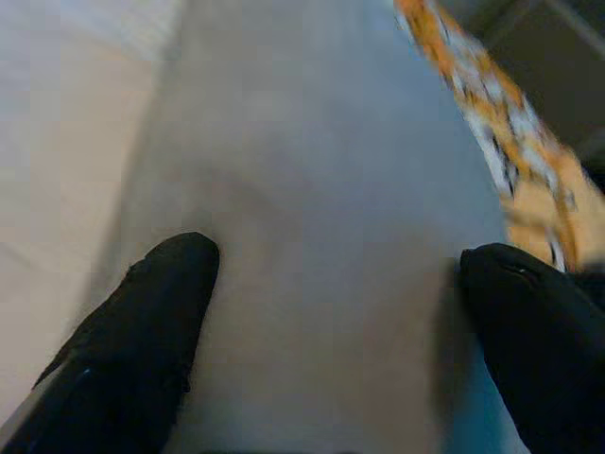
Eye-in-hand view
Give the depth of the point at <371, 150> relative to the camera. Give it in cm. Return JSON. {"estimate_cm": 12.8}
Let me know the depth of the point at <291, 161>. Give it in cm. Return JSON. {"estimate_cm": 11.7}
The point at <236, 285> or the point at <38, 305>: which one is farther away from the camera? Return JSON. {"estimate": "point at <38, 305>"}
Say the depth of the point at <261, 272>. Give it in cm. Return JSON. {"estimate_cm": 9.8}
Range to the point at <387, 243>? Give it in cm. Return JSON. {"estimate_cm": 10.7}
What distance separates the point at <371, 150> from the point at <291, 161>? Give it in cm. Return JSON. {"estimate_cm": 2.9}
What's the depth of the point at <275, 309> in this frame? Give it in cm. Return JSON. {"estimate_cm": 9.4}
